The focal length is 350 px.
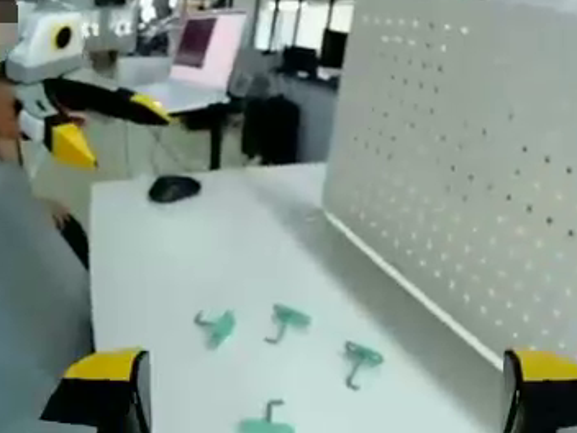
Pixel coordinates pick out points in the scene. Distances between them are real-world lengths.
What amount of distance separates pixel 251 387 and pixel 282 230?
289 millimetres

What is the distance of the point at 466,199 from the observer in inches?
13.53

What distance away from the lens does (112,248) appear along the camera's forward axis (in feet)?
1.461

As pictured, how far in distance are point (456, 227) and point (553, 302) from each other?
142 millimetres

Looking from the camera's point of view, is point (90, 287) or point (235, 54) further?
point (235, 54)

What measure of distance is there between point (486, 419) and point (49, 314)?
1.454 feet

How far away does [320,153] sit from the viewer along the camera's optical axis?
2.592 meters

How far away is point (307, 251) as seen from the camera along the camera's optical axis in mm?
503

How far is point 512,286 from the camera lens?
0.300m

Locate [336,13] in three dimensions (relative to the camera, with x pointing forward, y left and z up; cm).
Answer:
(439.7, -64.6, 293.4)

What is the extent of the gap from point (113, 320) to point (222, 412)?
15.9cm

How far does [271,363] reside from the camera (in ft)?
1.053

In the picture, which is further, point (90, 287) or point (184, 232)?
point (184, 232)

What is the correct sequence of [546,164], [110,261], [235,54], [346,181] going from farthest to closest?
[235,54] → [346,181] → [110,261] → [546,164]

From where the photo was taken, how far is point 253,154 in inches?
116.03

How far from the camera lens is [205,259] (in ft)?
1.499

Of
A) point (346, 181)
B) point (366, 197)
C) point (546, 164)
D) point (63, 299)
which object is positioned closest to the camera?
point (546, 164)

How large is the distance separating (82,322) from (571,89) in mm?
549

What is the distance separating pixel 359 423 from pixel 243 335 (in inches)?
5.90

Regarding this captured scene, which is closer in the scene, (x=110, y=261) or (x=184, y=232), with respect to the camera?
(x=110, y=261)

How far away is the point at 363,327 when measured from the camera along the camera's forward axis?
37.6cm

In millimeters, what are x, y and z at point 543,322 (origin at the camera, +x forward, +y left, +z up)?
(267, -249, -112)

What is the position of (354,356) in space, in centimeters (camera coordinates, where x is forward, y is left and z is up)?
(33.7, -6.6, -14.7)
